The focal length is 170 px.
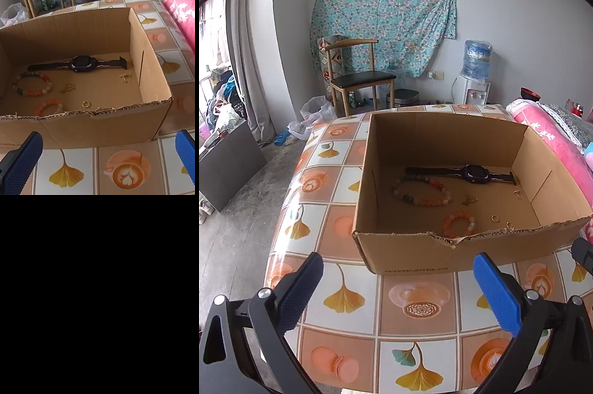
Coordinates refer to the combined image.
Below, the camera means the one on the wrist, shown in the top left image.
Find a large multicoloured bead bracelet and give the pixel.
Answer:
(33, 83)

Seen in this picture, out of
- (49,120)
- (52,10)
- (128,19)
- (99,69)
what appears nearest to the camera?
(49,120)

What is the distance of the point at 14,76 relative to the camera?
0.356 metres

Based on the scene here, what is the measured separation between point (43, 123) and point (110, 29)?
23.5 cm

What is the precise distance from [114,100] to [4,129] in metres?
0.185

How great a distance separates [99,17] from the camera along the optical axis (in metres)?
0.293

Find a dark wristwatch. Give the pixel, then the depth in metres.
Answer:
(82,64), 0.329 metres

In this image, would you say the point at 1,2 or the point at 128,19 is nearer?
the point at 128,19

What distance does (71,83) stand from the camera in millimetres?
323

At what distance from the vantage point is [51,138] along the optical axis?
0.691 feet

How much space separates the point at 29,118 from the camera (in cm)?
16.0

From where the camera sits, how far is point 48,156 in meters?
0.244

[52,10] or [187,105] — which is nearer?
[187,105]

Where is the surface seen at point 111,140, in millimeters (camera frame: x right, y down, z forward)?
(18, 58, 221)

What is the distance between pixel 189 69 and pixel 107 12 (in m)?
0.201

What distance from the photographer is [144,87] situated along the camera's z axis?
0.255 meters

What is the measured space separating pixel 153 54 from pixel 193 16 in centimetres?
37.0

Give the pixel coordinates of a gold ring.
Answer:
(86, 104)

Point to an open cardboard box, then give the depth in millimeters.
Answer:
(78,126), 179 millimeters

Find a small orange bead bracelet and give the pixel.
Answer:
(49, 106)

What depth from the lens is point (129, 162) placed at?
22.5 centimetres

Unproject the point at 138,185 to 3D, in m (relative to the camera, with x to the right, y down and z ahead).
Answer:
(0.056, 0.123, 0.204)
